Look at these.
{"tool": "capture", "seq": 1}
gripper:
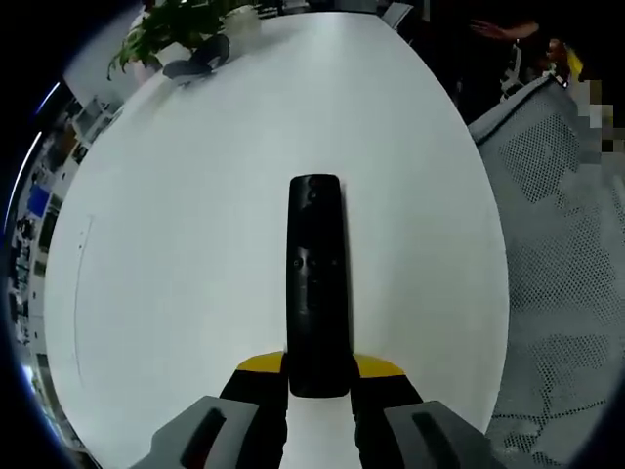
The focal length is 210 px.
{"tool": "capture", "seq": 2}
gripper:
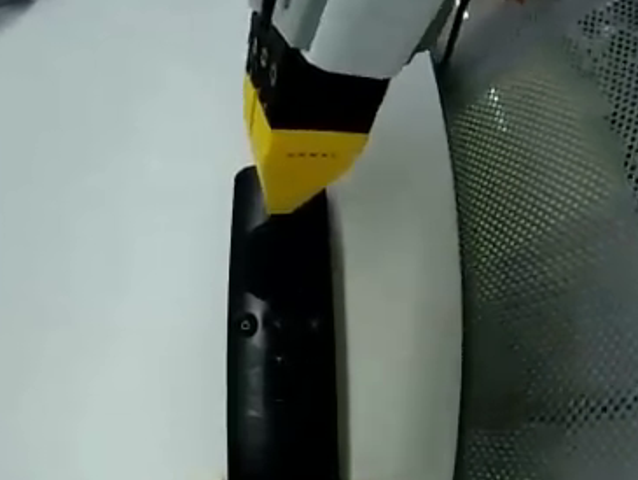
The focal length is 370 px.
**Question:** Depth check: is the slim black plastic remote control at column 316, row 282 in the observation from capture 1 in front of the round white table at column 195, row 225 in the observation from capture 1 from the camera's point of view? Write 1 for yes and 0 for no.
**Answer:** 1

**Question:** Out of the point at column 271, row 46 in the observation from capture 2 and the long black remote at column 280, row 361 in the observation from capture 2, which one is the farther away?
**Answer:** The long black remote at column 280, row 361 in the observation from capture 2

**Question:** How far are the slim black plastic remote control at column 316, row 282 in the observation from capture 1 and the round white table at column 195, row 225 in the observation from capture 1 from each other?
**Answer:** 126 mm

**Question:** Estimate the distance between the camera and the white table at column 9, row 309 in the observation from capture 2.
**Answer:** 135 mm

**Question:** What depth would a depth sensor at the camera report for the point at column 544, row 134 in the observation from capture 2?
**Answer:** 134 mm

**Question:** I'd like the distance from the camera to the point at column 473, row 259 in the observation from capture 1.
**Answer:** 141 mm

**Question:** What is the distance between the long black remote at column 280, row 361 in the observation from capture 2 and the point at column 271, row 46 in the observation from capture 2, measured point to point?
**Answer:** 101 mm

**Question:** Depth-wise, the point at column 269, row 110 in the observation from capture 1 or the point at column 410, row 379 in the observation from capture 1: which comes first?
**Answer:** The point at column 410, row 379 in the observation from capture 1

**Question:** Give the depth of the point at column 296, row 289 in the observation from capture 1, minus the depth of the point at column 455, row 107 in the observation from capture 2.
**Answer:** -72 mm

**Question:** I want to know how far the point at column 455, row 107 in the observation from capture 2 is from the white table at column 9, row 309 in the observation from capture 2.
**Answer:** 258 mm

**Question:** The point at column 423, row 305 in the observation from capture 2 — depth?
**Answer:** 147 mm

